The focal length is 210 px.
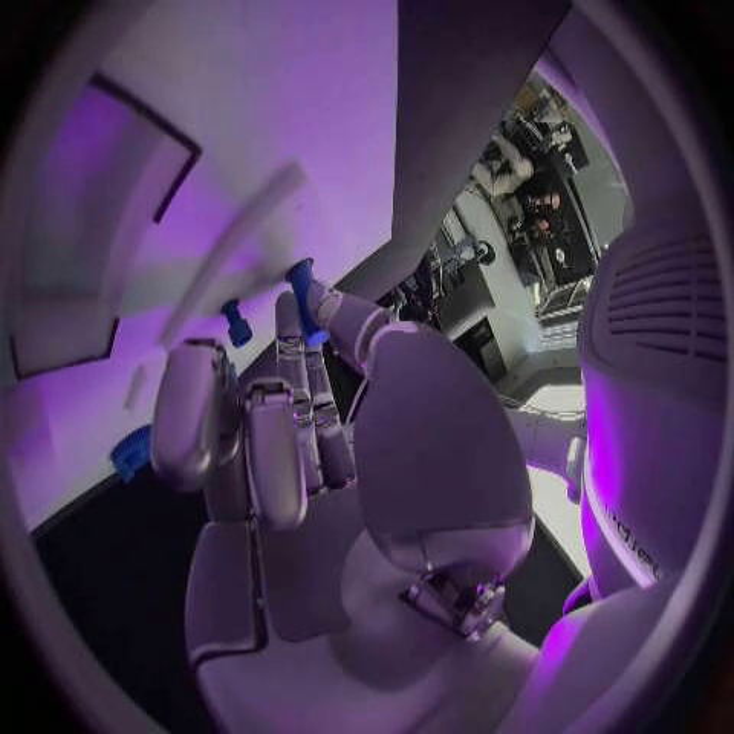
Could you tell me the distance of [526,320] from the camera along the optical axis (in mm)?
2612

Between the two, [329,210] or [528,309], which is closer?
[329,210]

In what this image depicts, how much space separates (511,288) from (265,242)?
11.582ft

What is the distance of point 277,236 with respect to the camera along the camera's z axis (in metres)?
0.091

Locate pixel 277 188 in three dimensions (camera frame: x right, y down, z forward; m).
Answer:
(-0.035, -0.060, 0.070)

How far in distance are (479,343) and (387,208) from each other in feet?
10.463

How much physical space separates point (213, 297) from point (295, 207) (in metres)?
0.056

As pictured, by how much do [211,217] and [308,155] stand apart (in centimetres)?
4.3

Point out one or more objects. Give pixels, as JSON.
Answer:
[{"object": "small blue peg", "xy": [305, 289]}]

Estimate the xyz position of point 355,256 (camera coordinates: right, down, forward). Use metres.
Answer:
(-0.006, -0.090, 0.197)

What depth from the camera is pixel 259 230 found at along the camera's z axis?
7.8 cm

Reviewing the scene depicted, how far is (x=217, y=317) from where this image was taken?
10.5 centimetres

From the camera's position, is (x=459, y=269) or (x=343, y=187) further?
(x=459, y=269)

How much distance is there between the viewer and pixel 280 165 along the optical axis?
0.062m

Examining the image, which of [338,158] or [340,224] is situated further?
[340,224]

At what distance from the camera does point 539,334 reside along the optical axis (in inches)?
102.22

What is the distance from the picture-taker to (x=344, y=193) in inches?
4.03

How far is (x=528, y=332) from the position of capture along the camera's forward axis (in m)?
2.643
